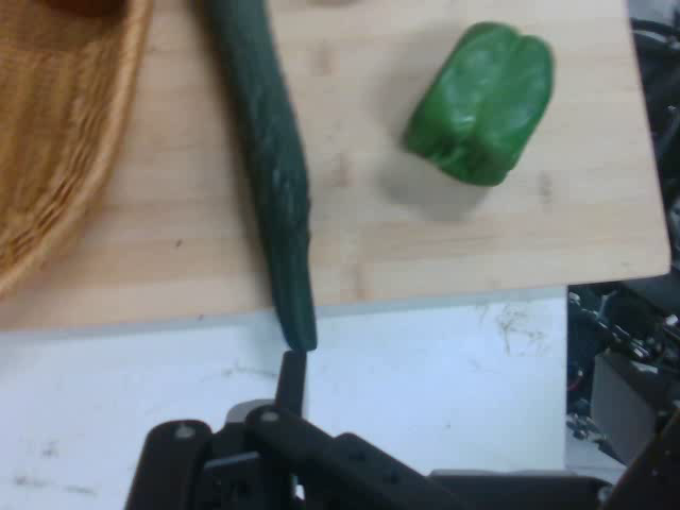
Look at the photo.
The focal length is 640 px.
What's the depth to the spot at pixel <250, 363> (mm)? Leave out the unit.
372
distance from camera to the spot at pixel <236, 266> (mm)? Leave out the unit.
377
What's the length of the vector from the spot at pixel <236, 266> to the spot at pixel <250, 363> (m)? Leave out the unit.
0.057
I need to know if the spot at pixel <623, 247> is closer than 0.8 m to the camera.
yep
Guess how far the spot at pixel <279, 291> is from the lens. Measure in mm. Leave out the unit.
358
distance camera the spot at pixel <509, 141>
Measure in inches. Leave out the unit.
13.5
